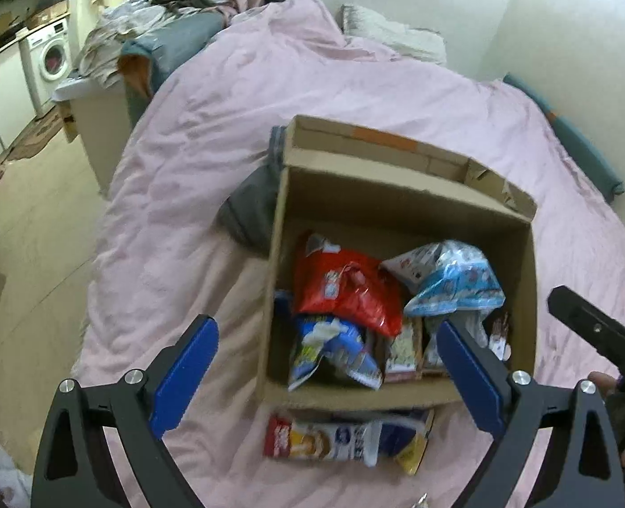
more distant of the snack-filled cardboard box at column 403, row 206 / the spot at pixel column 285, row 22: The spot at pixel column 285, row 22
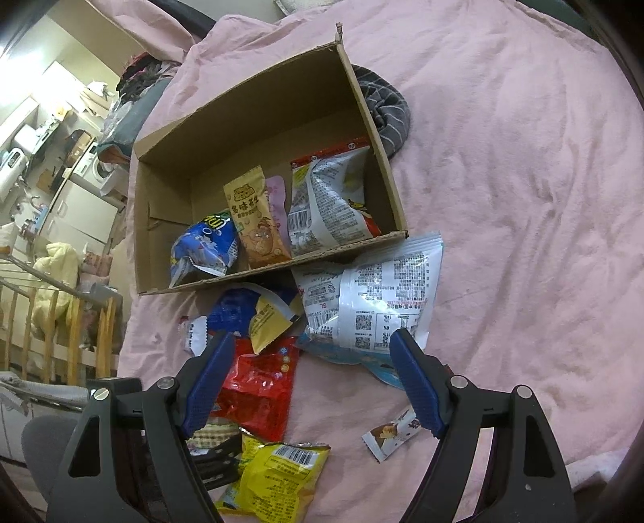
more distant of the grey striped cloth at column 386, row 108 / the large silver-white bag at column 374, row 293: The grey striped cloth
